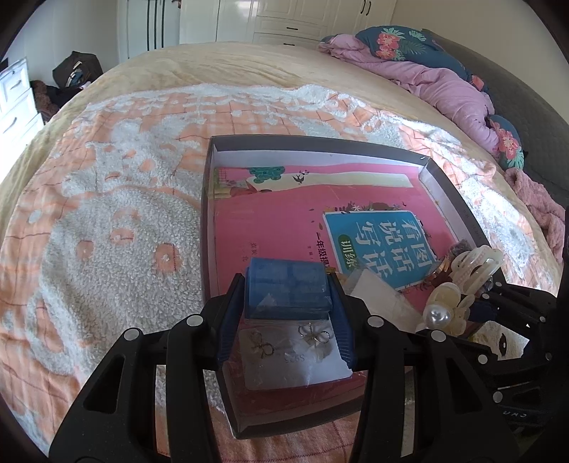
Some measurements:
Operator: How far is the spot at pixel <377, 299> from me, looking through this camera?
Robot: 13.5 centimetres
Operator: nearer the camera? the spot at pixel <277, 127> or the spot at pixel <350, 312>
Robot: the spot at pixel <350, 312>
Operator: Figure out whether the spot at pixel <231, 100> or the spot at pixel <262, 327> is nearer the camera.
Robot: the spot at pixel <262, 327>
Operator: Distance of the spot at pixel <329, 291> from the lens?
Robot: 10.4 centimetres
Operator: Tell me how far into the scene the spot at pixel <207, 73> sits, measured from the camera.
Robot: 44.9 centimetres
